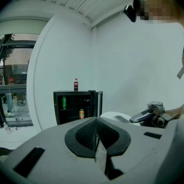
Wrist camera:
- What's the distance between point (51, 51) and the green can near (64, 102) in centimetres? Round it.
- 73 centimeters
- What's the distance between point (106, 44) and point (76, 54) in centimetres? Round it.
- 58 centimeters
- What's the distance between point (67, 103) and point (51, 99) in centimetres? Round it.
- 25 centimeters
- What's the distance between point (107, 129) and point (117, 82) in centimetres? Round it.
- 75 centimeters
